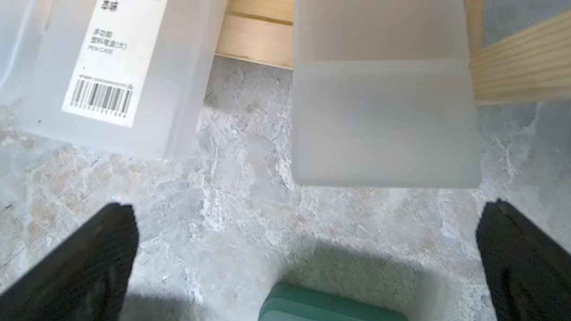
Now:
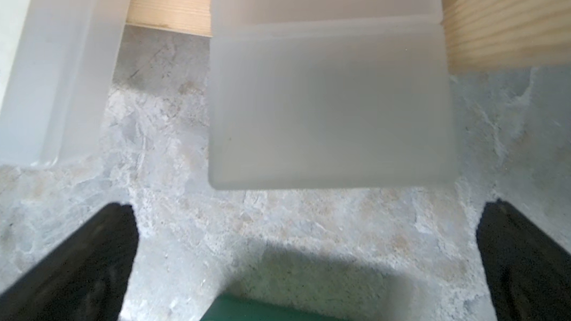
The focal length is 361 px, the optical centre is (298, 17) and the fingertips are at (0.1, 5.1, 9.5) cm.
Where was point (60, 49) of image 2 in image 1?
[179, 72]
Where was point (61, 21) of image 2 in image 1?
[178, 51]
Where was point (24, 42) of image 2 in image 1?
[153, 66]
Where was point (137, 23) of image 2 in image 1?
[223, 53]
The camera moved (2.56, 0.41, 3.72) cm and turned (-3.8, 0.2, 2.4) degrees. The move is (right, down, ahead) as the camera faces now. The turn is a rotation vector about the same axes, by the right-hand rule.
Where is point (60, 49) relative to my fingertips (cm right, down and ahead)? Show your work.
In image 1: (179, 72)
Lens distortion: small
Corrected for the turn = (179, 72) rotated by (3.8, -0.2, -2.4) degrees = (180, 53)
Disparity in x = 180 - 60 = 120 px
Pixels from centre = 180 - 298 = -118 px
Depth = (focal length * move right - pixels from centre * move ahead) / disparity = (361 * 2.56 - (-118) * 3.72) / 120 = (924.16 - (-438.96)) / 120 = 1363.12 / 120 = 11.4 cm
Right of the camera = (x - centre x) * depth / focal length = (60 - 298) * 11.4 / 361 = -7.5 cm
Down from the camera = (y - centre y) * depth / focal length = (49 - 17) * 11.4 / 361 = 1.0 cm
Offset = (right, down, depth) - fingertips = (-7.5, 1.0, 11.4) - (0.1, 5.1, 9.5) = (-7.6, -4.1, 1.9) cm
Would closing now pinch that exact spot? no
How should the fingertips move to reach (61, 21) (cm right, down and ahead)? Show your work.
In image 1: (178, 51)
Lens distortion: small
Corrected for the turn = (178, 51) rotated by (3.8, -0.2, -2.4) degrees = (178, 32)
Disparity in x = 178 - 61 = 117 px
Pixels from centre = 178 - 298 = -120 px
Depth = (focal length * move right - pixels from centre * move ahead) / disparity = (361 * 2.56 - (-120) * 3.72) / 117 = (924.16 - (-446.4)) / 117 = 1370.56 / 117 = 11.7 cm
Right of the camera = (x - centre x) * depth / focal length = (61 - 298) * 11.7 / 361 = -7.7 cm
Down from the camera = (y - centre y) * depth / focal length = (21 - 17) * 11.7 / 361 = 0.1 cm
Offset = (right, down, depth) - fingertips = (-7.7, 0.1, 11.7) - (0.1, 5.1, 9.5) = (-7.8, -5.0, 2.2) cm
Would closing now pinch that exact spot? no
